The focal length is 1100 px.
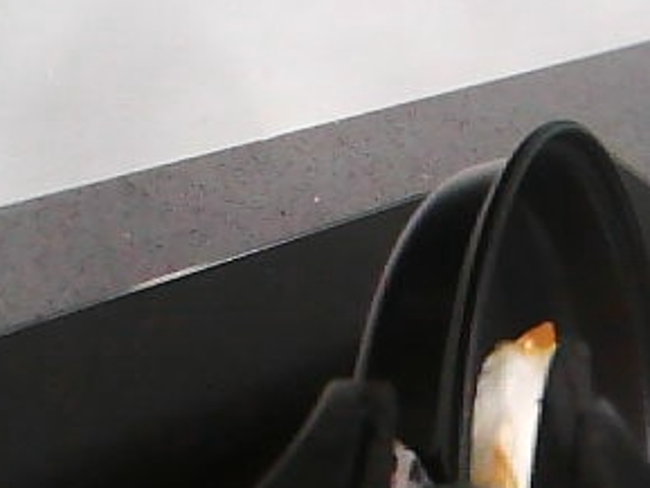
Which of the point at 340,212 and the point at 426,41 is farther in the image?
the point at 426,41

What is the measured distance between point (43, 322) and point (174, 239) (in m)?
0.094

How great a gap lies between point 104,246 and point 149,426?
0.469ft

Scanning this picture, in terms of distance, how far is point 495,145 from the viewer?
755mm

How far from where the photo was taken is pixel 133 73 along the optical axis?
25.35 inches

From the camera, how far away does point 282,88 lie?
71.4 cm

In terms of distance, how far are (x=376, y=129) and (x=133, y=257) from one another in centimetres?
20.9

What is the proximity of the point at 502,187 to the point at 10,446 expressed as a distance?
37.5 cm

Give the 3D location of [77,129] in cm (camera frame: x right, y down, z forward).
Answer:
(-13.8, -6.5, 64.8)

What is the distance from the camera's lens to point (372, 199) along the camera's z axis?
2.267 ft

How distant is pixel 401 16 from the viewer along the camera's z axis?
73.0 centimetres

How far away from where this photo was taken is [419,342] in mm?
169

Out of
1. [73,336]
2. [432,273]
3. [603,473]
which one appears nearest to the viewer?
[603,473]

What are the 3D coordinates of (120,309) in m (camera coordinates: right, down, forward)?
(-0.103, 0.033, 0.588)

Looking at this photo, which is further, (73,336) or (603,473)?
(73,336)

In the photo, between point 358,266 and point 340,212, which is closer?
point 358,266

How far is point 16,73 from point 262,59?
14.9 centimetres

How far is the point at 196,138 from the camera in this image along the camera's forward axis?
69.9 centimetres

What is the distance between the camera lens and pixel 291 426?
0.529m

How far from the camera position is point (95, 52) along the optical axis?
2.039ft

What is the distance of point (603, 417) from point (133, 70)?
0.561m

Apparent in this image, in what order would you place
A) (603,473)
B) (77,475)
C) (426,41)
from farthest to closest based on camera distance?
1. (426,41)
2. (77,475)
3. (603,473)

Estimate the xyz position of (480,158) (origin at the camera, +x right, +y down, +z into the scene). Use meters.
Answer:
(0.105, -0.058, 0.740)
